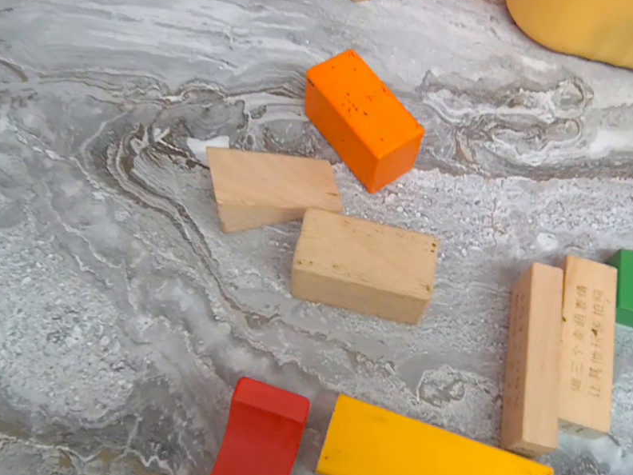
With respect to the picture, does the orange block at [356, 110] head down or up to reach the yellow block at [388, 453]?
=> down
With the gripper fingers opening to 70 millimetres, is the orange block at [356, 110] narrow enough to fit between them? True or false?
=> True.
